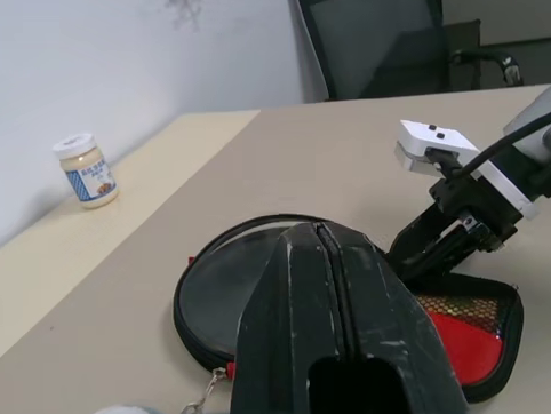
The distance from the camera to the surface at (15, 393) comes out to 39.1 cm.
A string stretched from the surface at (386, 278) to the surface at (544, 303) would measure 32.0 cm.
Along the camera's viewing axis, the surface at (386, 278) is 7.4 cm out.
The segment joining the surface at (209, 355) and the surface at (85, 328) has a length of 16.7 cm.
